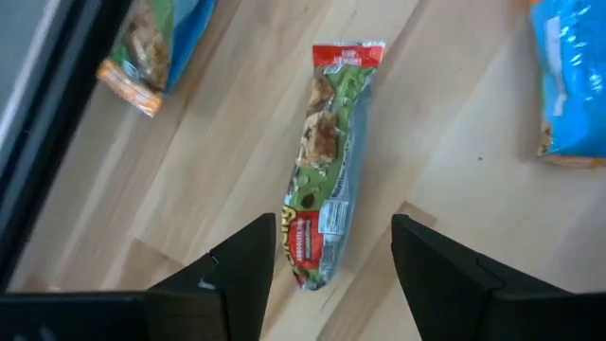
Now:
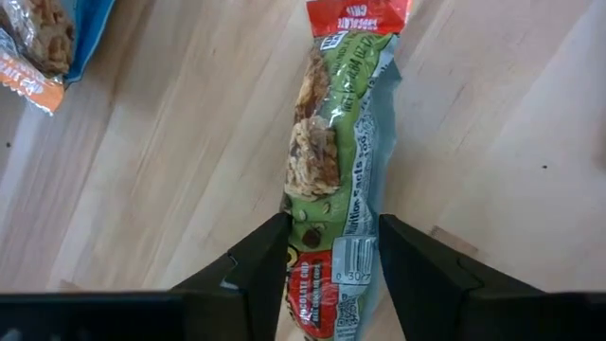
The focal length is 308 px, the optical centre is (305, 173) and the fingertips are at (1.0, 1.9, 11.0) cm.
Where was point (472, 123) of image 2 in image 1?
[425, 129]
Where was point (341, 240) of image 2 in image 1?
[327, 202]
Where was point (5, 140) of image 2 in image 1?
[109, 139]
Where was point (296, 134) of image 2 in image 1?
[309, 122]
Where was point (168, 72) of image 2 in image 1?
[223, 90]
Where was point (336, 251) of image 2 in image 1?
[322, 210]
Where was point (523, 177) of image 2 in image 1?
[465, 166]
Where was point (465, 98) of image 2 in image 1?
[419, 112]
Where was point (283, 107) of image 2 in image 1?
[297, 115]
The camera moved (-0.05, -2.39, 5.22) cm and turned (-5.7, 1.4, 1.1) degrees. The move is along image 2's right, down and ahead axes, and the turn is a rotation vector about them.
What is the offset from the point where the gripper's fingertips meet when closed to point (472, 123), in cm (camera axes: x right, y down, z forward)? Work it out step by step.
Same point in image 1: (425, 129)
Lens distortion: small
With the camera's turn undone = (425, 129) rotated by (5.7, -1.4, -1.1) degrees = (418, 95)
Parallax in x = 418 - 472 = -54 px
Pixels from centre = 418 - 305 = 113 px
Depth = (focal length × move right - pixels from centre × move ahead) / parallax = (308 × (-0.05) - 113 × 5.22) / (-54) = (-15.4 - 589.86) / (-54) = -605.26 / (-54) = 11.2 cm
Right of the camera = (x - centre x) × depth / focal length = (472 - 305) × 11.2 / 308 = 6.1 cm
Down from the camera = (y - centre y) × depth / focal length = (123 - 173) × 11.2 / 308 = -1.8 cm
From the fingertips = (right, down, depth) - fingertips = (6.1, -1.8, 11.2) - (1.0, 1.9, 11.0) = (5.1, -3.7, 0.2) cm
Would closing now pinch that exact spot? no
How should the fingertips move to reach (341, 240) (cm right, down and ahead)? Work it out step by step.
Same point in image 1: (327, 202)
Lens distortion: small
With the camera's turn undone = (327, 202) rotated by (5.7, -1.4, -1.1) degrees = (320, 171)
Parallax in y = 171 - 240 = -69 px
Pixels from centre = 171 - 173 = -2 px
Depth = (focal length × move down - pixels from centre × move ahead) / parallax = (308 × (-2.39) - (-2) × 5.22) / (-69) = (-736.12 - (-10.44)) / (-69) = -725.68 / (-69) = 10.5 cm
Right of the camera = (x - centre x) × depth / focal length = (341 - 305) × 10.5 / 308 = 1.2 cm
Down from the camera = (y - centre y) × depth / focal length = (240 - 173) × 10.5 / 308 = 2.3 cm
From the fingertips = (right, down, depth) - fingertips = (1.2, 2.3, 10.5) - (1.0, 1.9, 11.0) = (0.2, 0.4, -0.5) cm
Would closing now pinch that exact spot? yes
